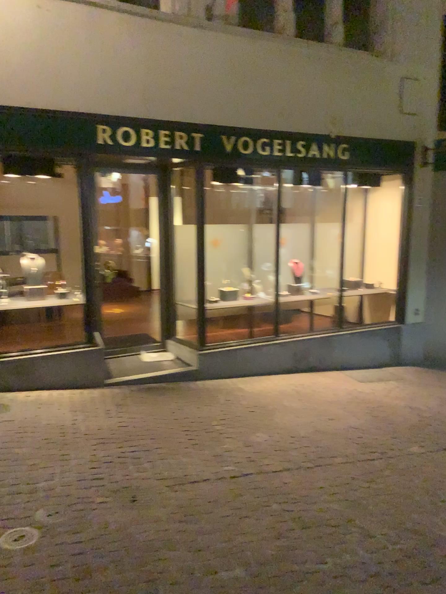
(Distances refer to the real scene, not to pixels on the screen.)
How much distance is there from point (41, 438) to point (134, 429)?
771 millimetres

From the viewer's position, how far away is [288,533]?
288 centimetres

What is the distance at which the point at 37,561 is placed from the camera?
247cm

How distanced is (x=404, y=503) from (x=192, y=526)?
1.49m

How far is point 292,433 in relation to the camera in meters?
4.48

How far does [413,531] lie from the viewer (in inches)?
119

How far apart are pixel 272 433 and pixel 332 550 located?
171 centimetres

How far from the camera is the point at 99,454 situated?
12.3 feet

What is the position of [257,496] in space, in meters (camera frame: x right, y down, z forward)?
(0.24, 1.38, 3.31)

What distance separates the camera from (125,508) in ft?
9.98

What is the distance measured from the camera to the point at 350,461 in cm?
397

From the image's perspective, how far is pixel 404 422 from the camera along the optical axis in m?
4.93

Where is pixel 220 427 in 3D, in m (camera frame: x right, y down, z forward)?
(-0.01, 1.26, 4.53)

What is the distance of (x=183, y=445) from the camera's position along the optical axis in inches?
160

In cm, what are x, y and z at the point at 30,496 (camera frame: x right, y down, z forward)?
(-120, 129, 309)
